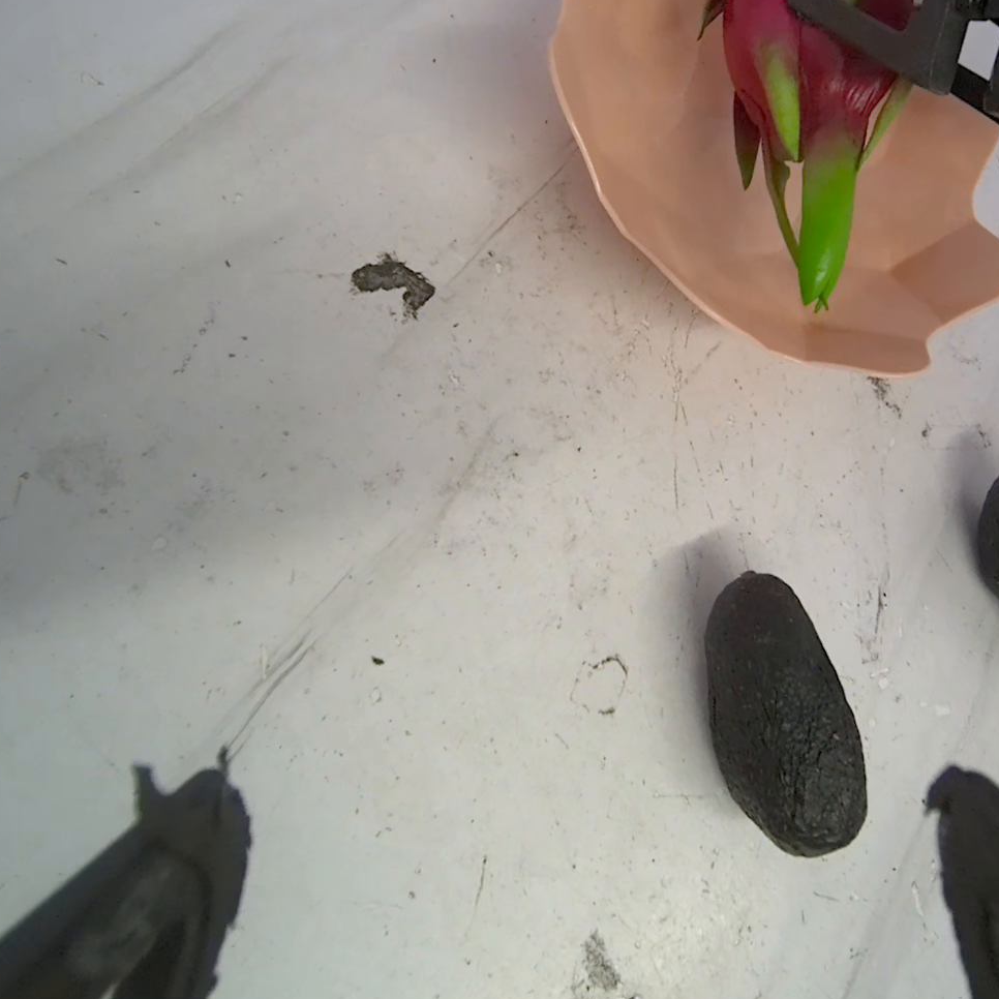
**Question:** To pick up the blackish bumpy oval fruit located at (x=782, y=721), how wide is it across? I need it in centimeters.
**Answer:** 5.1 centimeters

